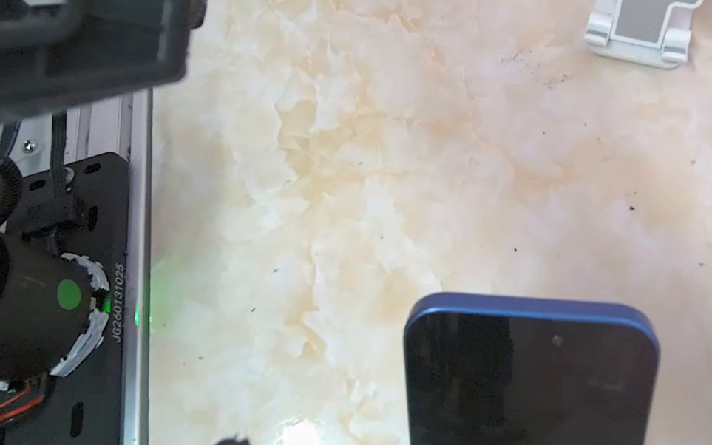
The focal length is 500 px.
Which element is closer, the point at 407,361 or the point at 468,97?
the point at 407,361

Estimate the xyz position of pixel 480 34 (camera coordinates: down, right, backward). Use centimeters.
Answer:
(-12.6, 9.0, -33.8)

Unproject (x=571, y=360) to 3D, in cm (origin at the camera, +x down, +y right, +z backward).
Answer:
(3.6, 5.9, -12.8)

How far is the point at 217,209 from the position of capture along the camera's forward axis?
13.71 inches

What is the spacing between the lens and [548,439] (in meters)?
0.145

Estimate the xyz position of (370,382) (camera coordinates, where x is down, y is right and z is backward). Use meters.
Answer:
(0.079, 0.012, -0.278)

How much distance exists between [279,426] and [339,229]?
10.4cm

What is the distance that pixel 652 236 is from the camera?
0.252 m

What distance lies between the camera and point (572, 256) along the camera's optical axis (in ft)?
0.865

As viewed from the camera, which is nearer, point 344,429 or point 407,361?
point 407,361

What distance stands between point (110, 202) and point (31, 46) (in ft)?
0.987

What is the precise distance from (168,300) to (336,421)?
125 mm

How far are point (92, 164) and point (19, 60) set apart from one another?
0.321 metres

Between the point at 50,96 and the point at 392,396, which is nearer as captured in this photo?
the point at 50,96

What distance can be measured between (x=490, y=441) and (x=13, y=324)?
239 millimetres

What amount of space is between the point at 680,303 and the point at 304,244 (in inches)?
8.63

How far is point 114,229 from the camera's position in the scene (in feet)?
1.158

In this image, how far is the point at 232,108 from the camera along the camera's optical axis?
0.376 meters

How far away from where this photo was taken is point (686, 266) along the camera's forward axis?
0.241 meters

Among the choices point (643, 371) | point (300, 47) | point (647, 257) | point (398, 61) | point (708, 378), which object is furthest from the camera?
point (300, 47)

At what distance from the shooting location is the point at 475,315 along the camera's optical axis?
131 mm

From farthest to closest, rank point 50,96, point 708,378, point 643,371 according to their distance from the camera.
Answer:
point 708,378
point 643,371
point 50,96

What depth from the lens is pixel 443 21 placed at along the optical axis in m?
0.351
